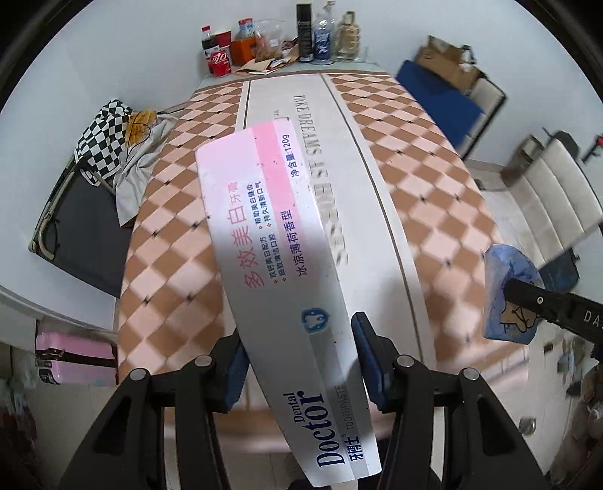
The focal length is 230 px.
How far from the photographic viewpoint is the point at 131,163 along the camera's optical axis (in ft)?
2.650

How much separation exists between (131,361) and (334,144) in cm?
61.3

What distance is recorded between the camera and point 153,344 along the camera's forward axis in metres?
0.316

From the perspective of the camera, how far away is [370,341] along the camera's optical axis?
94 millimetres

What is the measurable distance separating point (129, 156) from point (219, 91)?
0.578 meters

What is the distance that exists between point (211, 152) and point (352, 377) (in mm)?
118

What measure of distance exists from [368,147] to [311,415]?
1.723 ft

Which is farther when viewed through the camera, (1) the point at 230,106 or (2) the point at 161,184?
(1) the point at 230,106

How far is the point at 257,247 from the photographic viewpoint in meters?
0.090

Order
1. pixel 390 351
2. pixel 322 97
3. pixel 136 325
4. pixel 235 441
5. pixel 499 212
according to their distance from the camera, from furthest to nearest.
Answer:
pixel 499 212 > pixel 322 97 > pixel 136 325 > pixel 235 441 > pixel 390 351

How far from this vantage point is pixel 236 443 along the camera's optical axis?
24.2 centimetres

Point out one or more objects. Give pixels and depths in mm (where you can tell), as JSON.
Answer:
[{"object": "toothpaste box", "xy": [271, 241], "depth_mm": 90}, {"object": "checked tablecloth", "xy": [426, 196], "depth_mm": 419}, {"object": "red can", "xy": [219, 62]}]

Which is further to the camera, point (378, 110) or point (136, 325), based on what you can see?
point (378, 110)

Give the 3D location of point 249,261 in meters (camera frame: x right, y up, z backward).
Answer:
(-0.022, -0.002, -0.090)

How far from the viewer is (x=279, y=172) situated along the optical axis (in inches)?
3.48

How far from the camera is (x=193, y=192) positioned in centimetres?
44.5

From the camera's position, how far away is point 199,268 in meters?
0.372

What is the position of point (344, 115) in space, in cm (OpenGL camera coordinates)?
(11.0, 38.4, -54.2)
